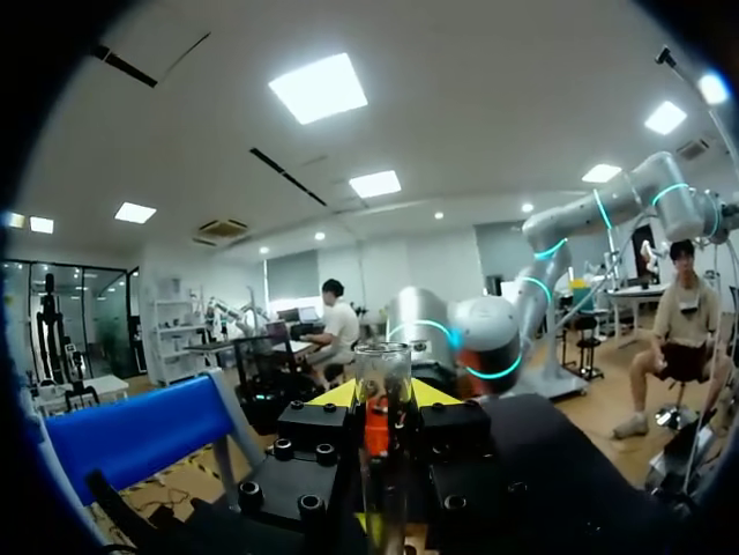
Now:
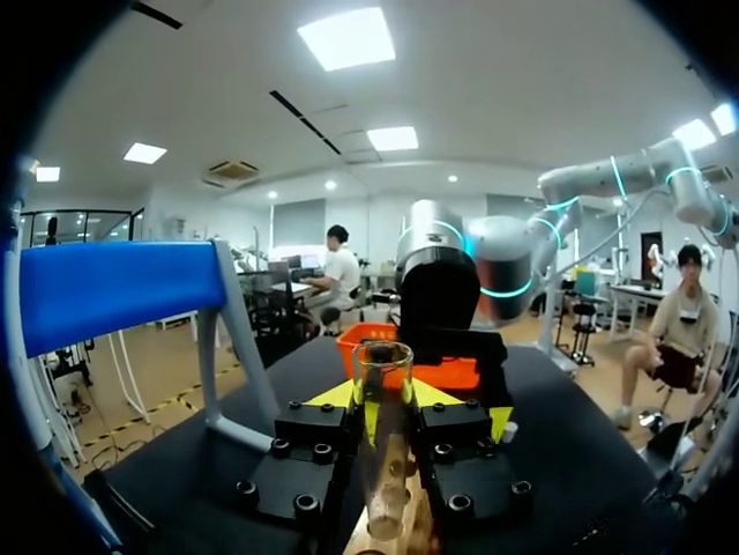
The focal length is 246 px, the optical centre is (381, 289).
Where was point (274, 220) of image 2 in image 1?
[268, 274]
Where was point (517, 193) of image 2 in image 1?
[505, 219]
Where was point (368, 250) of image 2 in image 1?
[365, 297]
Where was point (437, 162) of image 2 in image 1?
[421, 202]
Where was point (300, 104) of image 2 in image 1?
[281, 160]
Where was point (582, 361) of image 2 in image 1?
[591, 375]
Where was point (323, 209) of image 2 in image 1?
[316, 260]
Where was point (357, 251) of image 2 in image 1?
[353, 300]
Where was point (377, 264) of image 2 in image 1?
[375, 311]
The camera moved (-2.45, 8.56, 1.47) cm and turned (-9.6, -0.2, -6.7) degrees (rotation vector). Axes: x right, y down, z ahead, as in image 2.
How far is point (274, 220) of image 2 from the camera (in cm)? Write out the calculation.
In image 1: (268, 274)
Lens distortion: too large to triangulate
Estimated depth ≈ 581.6 cm
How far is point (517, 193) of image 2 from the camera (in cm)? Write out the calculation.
In image 1: (505, 219)
Lens distortion: too large to triangulate
Estimated depth ≈ 449.4 cm
